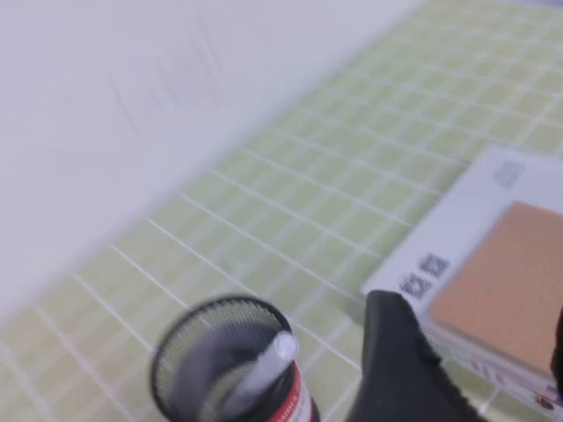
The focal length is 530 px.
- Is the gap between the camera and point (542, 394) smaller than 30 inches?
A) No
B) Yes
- B
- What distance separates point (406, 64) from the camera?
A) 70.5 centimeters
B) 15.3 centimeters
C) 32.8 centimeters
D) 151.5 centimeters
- A
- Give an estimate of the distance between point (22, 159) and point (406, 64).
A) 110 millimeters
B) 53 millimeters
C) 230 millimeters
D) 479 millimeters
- D
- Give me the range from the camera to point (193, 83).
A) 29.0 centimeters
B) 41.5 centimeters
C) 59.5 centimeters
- C
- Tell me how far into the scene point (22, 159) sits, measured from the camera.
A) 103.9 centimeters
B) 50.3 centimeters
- B
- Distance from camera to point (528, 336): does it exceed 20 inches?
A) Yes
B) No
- B
